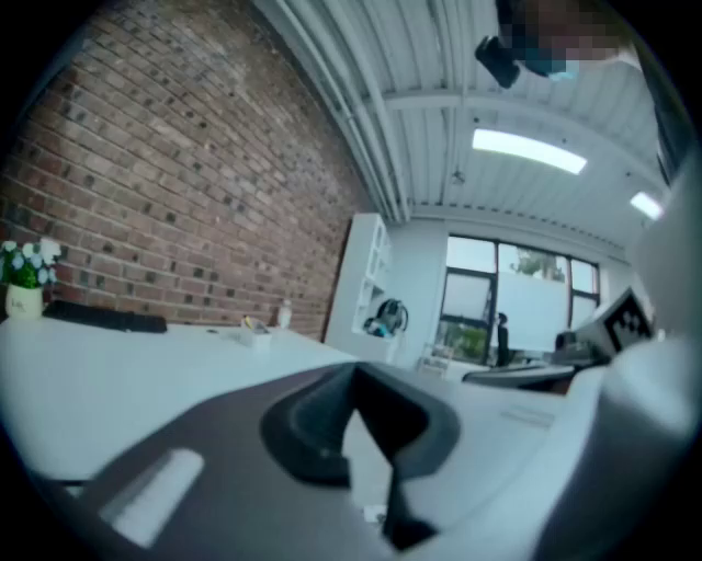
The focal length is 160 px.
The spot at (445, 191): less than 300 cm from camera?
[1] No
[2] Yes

[2]

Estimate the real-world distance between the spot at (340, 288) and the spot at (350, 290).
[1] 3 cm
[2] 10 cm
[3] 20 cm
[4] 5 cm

[2]

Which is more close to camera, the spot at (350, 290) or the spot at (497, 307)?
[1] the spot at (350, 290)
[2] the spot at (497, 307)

[1]

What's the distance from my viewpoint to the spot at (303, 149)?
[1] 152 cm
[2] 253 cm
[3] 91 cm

[3]

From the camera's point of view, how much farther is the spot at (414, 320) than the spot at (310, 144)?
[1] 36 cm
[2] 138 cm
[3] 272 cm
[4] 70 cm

[2]

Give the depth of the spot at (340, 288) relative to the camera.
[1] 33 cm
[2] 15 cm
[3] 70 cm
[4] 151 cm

[4]

